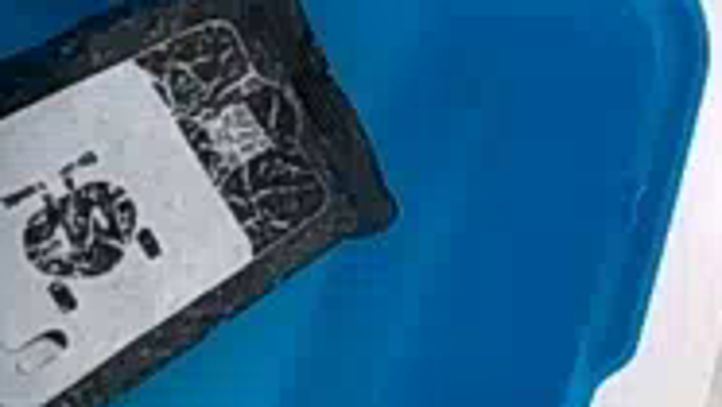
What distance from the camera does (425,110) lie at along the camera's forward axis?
291 mm

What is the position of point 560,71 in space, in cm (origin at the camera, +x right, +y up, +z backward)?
(6.6, 4.4, -27.5)

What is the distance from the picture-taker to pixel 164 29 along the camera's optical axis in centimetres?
20.5

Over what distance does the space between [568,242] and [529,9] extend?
76 mm

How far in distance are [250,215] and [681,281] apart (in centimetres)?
25.2

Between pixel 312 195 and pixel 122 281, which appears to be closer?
pixel 122 281

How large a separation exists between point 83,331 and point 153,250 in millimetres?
23

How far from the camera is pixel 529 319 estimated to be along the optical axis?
25.4 cm

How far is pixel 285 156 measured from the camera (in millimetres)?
218

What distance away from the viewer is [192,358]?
249mm

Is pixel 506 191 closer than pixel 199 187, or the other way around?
pixel 199 187

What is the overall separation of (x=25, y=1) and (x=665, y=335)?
0.301m

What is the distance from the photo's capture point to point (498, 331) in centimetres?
25.8

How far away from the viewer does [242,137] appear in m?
0.213

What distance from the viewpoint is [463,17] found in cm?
28.1

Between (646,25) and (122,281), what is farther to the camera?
(646,25)

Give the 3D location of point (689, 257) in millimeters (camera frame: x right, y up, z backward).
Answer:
(156, -26, -390)
